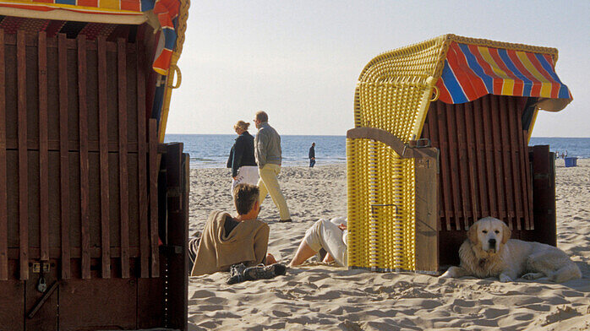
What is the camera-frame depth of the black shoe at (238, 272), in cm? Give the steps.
Edge pixels: (226, 283), (253, 267)
Real size parallel to the image plane ≈ 31.5 cm
Apparent size = √((253 - 226)² + (283 - 267)²) = 31 px
Focal length ≈ 750 px
Depth = focal length × real size / apparent size = 750 × 31.5 / 31 = 762.1 cm
